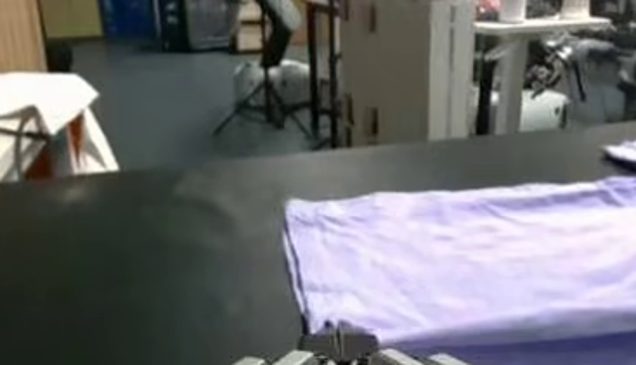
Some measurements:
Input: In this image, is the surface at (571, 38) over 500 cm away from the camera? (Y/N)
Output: N.
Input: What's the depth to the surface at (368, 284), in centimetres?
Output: 35 cm.
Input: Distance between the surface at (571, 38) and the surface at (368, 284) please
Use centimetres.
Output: 217 cm.
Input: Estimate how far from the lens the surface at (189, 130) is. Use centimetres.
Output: 343 cm.
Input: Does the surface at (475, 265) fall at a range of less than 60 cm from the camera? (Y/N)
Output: Y.
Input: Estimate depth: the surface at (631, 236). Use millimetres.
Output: 404 mm.
